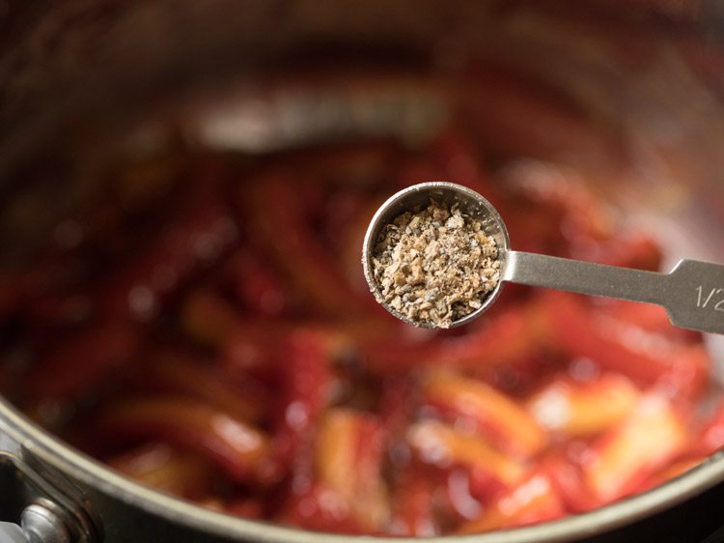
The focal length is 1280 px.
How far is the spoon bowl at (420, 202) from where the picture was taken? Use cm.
20.5 centimeters

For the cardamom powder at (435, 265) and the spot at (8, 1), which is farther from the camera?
The spot at (8, 1)

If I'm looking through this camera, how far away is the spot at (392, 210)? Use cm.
20.2 centimeters

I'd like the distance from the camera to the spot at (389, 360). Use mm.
303 millimeters

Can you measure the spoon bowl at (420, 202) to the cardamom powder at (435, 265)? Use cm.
1.1 centimeters

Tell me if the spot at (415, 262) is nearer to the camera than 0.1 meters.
Nope

